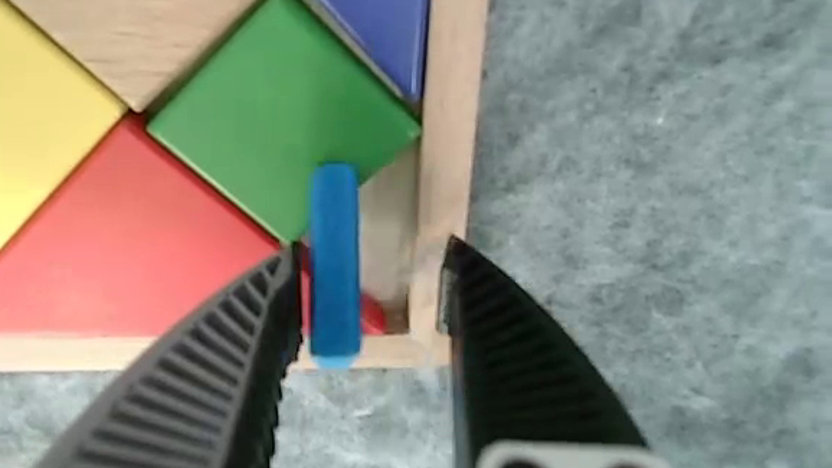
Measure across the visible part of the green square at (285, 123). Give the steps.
Physical size ≈ 3.5 cm
Edge pixels: (219, 189), (352, 57)
Size in the image = √((352 - 219)² + (189 - 57)²) = 187 px
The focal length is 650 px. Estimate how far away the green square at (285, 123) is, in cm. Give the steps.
Depth = focal length × physical size / size in the image = 650 × 3.5 / 187 = 12.2 cm
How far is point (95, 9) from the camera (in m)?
0.108
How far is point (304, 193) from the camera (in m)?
0.122
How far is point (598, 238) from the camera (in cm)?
14.0
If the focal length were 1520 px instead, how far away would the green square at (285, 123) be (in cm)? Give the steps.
Depth = focal length × physical size / size in the image = 1520 × 3.5 / 187 = 28.4 cm
